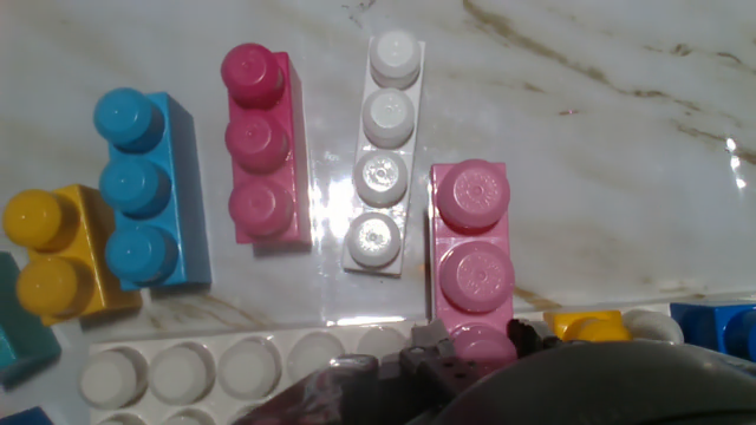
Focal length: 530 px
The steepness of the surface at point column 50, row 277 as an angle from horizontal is 16°.
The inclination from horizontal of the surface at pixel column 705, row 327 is 88°.
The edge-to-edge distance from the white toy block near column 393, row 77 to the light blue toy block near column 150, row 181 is 7.0 cm.
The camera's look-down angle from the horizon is 82°.
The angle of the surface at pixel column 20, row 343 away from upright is 0°.
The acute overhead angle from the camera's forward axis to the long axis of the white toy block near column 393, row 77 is 9°.
